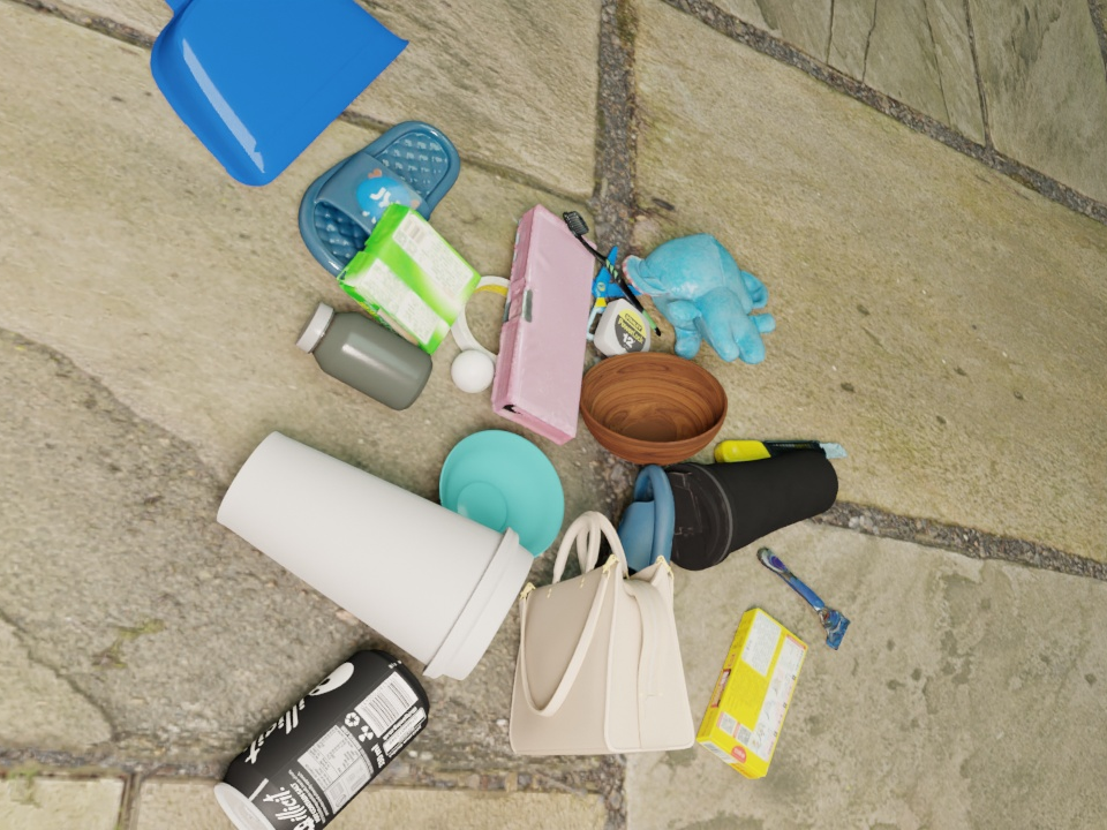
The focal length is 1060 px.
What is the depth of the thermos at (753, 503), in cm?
109.6
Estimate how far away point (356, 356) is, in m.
0.886
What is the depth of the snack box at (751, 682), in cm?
106.0
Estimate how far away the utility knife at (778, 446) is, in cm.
120.0
